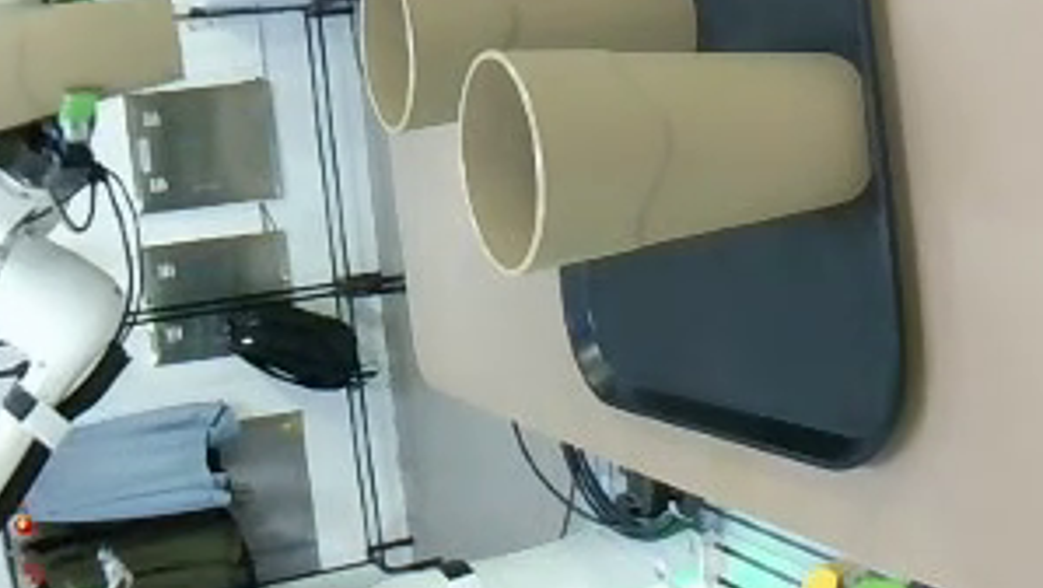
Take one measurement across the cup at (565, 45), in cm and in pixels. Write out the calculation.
Actual span ≈ 16.6 cm
Edge pixels: (365, 45), (691, 45)
Apparent span = 691 − 365 = 326 px
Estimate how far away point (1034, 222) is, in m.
0.427
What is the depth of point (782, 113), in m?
0.486
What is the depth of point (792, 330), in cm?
58.9
